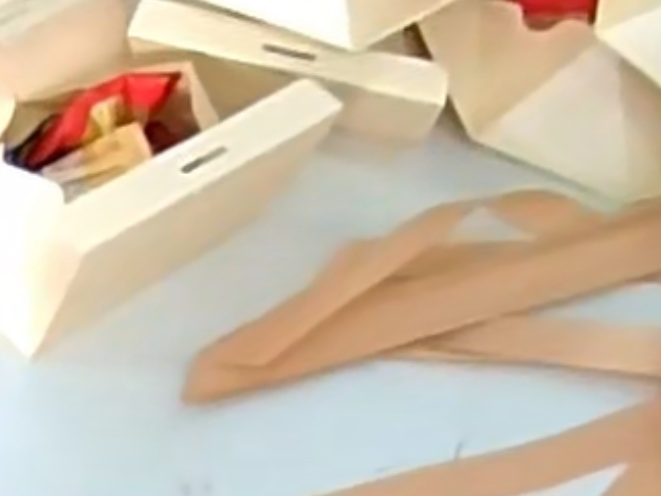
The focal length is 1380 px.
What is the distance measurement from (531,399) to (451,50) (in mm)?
183

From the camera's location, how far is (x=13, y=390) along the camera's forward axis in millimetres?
478

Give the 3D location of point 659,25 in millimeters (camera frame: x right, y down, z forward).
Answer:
(126, -86, 568)

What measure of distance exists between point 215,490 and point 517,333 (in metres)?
0.137

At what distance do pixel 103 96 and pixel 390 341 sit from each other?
14.4 cm

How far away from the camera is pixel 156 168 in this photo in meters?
0.471

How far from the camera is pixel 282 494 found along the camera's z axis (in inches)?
18.29

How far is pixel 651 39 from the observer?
0.569 metres

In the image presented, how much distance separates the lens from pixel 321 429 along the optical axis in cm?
48.7

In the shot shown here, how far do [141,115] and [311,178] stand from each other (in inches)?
3.14

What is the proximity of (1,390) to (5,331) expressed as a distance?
0.080ft

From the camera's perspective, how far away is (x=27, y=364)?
48.6 cm

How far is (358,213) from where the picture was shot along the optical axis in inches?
21.73

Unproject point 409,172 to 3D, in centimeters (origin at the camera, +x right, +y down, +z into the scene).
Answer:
(3.2, -3.1, 58.6)

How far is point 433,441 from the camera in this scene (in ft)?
1.622

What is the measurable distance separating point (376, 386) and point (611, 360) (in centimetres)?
9.0

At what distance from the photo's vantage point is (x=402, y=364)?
20.45 inches

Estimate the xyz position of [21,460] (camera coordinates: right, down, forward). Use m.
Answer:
(-0.105, 0.072, 0.460)
